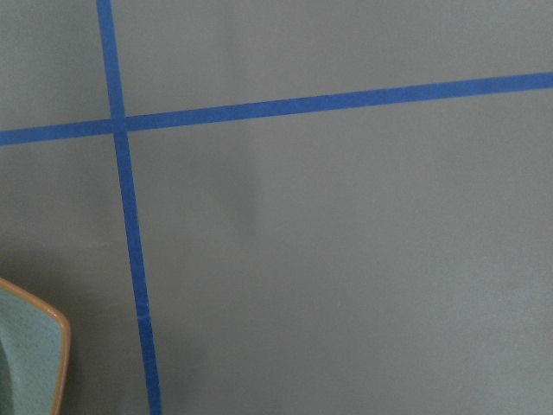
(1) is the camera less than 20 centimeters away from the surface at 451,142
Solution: no
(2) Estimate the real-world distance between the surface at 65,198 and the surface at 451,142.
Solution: about 26.9 centimeters
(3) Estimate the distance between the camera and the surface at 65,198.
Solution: about 28.5 centimeters
